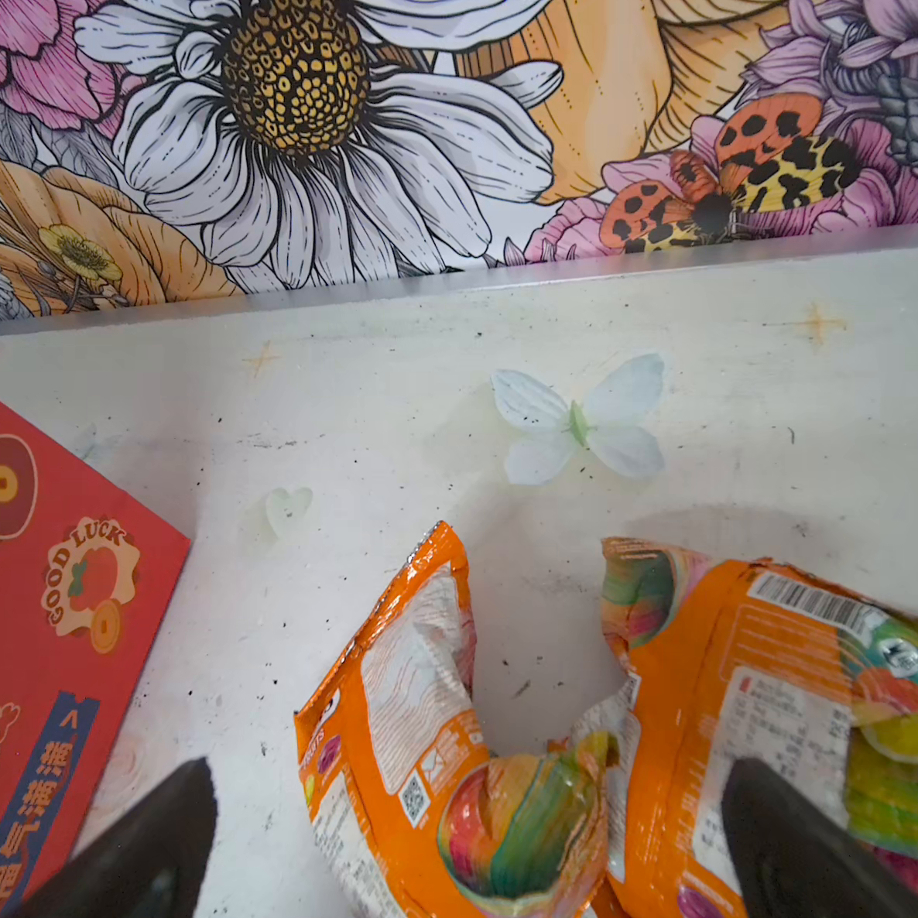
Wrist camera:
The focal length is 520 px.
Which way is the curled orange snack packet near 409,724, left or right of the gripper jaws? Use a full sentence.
The lateral correction needed for the curled orange snack packet near 409,724 is to the left.
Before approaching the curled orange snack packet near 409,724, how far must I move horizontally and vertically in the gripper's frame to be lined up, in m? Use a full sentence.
The in-plane displacement from the gripper axis to the curled orange snack packet near 409,724 amounts to 0.019m left and 0.063m down.
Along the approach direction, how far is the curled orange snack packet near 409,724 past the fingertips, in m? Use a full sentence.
The remaining forward travel before the fingers are even with the curled orange snack packet near 409,724 is 0.067m.
